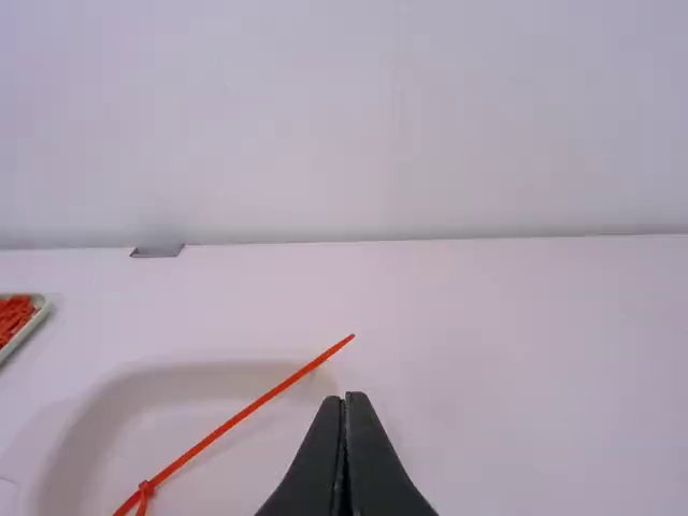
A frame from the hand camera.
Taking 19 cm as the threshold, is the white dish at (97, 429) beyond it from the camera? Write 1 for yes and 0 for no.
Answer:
1
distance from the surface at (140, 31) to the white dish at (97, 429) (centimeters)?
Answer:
Around 41.9 cm, point to point.
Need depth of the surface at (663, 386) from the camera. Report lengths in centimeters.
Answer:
That's 35.3 cm.
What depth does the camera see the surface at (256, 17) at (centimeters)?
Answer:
Maybe 46.5 cm.
